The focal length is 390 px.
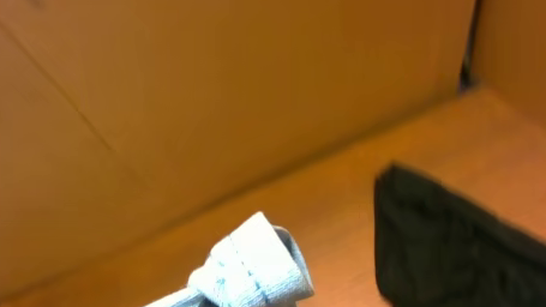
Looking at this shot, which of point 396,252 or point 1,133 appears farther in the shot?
point 396,252

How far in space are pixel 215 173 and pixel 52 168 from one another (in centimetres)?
28.8

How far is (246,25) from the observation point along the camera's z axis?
55.1 centimetres

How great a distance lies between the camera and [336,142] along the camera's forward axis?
82.0cm

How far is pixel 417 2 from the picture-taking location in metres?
0.647

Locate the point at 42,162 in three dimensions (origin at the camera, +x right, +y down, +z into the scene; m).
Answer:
(-0.359, 0.013, 0.567)

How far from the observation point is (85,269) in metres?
0.793

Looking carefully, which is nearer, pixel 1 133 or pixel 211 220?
pixel 1 133

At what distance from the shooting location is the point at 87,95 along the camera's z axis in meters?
0.522

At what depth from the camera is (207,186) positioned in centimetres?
76.2

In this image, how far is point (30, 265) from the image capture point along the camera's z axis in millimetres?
726

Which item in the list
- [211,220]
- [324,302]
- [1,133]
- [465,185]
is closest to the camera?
[1,133]

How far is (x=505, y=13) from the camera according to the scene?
0.702m

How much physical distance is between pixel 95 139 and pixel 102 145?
0.65 inches

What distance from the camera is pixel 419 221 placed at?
25.85 inches

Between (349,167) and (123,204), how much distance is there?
0.446 m

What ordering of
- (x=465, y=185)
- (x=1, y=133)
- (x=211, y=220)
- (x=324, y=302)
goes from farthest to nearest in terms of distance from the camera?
(x=211, y=220)
(x=465, y=185)
(x=324, y=302)
(x=1, y=133)

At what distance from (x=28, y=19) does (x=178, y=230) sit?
0.497 metres

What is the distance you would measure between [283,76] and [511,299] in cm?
45.0

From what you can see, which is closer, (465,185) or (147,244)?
(465,185)

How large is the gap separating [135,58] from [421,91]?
55.9 cm

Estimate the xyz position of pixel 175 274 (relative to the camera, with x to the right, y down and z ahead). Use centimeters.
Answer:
(-18.9, 23.4, 72.8)

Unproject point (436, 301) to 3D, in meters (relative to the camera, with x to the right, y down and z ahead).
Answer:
(0.230, 0.211, 0.571)
